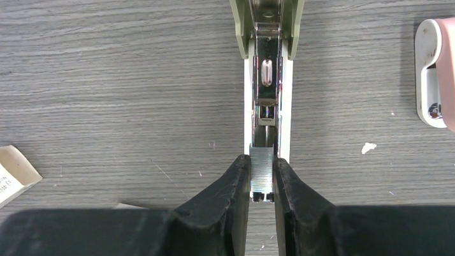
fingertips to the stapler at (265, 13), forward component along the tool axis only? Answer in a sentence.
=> Along the tool axis, the stapler at (265, 13) sits beyond the tool tip by 3.4 centimeters.
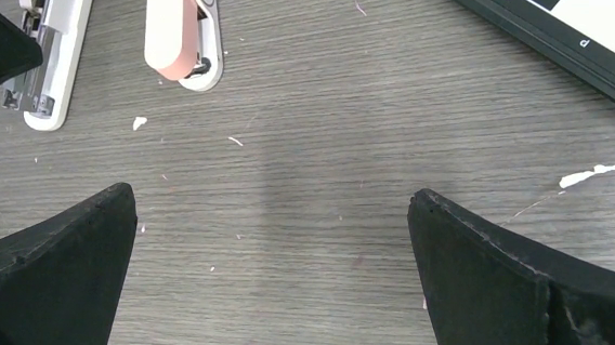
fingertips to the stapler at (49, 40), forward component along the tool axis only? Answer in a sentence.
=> Along the tool axis, the stapler at (49, 40) sits beyond the tool tip by 14.6 centimeters.
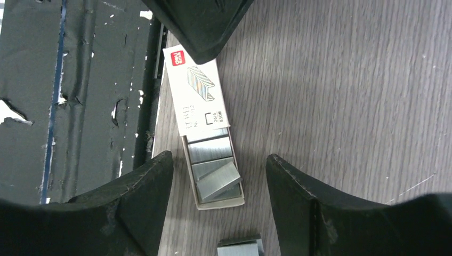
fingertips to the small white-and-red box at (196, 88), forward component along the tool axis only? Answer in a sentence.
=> Along the tool axis, the small white-and-red box at (196, 88) sits beyond the tool tip by 2.5 centimeters.
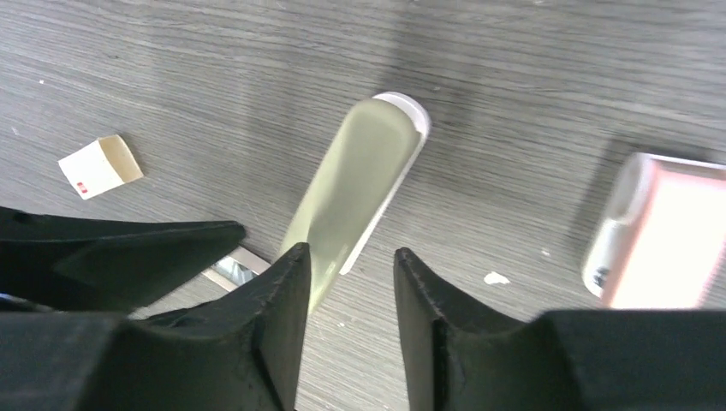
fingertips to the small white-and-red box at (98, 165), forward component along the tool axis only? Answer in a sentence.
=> Along the tool axis, the small white-and-red box at (98, 165) sits beyond the tool tip by 9.4 centimeters.
